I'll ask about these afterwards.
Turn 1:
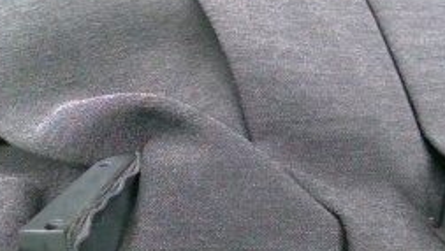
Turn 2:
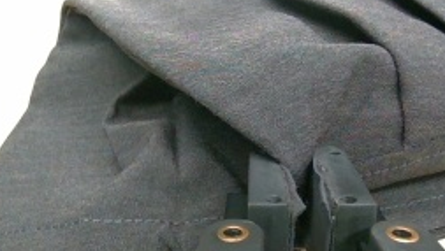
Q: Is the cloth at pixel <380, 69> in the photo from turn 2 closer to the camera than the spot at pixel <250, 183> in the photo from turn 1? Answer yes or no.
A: no
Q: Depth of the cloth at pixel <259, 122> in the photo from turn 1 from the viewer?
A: 0.104 m
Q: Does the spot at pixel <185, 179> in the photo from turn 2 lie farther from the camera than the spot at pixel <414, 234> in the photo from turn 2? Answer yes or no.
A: yes
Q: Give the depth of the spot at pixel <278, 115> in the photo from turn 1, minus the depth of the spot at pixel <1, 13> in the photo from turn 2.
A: -0.130 m
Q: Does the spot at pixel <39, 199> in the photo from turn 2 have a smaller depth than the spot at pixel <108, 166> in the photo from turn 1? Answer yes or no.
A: no
